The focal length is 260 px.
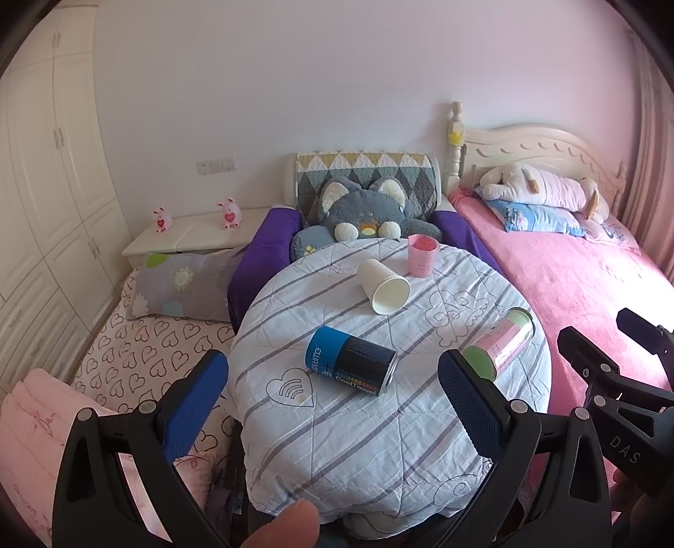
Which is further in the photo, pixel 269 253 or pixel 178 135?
pixel 178 135

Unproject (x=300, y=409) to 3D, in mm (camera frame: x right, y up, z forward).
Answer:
(-41, -175, 313)

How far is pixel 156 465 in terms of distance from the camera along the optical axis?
4.2 cm

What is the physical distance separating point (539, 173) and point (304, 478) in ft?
5.300

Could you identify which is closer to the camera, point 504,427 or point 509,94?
point 504,427

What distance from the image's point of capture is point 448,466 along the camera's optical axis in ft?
0.753

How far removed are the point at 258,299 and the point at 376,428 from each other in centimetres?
33.1

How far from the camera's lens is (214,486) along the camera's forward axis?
20.28 inches

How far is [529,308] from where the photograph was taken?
424 millimetres

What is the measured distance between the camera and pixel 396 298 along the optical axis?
0.445 m

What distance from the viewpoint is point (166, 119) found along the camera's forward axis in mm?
1124

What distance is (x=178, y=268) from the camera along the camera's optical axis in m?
1.088

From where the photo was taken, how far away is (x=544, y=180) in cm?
98.1

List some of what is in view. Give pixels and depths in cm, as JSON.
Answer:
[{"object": "grey plush cat", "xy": [364, 210], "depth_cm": 106.2}, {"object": "white paper cup", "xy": [384, 288], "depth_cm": 43.2}, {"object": "upright pink cup", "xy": [421, 255], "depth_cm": 48.9}, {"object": "round worktop", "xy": [379, 439], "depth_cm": 27.4}]

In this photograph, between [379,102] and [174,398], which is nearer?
[174,398]

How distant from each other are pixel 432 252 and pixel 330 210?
2.281ft

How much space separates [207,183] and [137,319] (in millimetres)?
896

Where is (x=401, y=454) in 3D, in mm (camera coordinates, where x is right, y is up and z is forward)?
(86, -215, 254)
